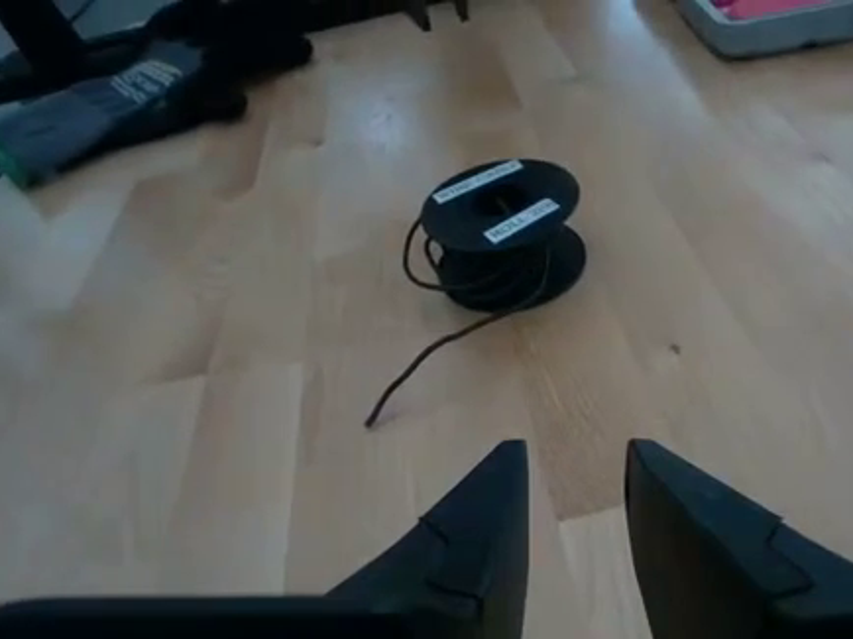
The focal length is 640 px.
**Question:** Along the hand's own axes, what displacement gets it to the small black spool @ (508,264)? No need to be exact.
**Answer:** 1 centimeter left, then 0 centimeters up, then 16 centimeters forward

